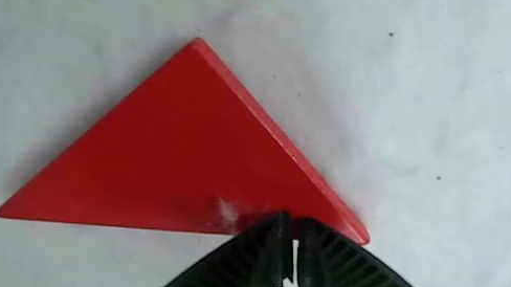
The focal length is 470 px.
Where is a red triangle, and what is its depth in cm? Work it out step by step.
Pixel: (180, 161)
Edges: (182, 230), (196, 39)
Apparent size = √((196 - 182)² + (230 - 39)²) = 192 px
True size ≈ 4.8 cm
Depth = focal length · true size / apparent size = 470 · 4.8 / 192 = 11.8 cm
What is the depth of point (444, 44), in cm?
11.7
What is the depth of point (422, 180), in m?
0.128
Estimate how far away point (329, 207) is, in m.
0.121
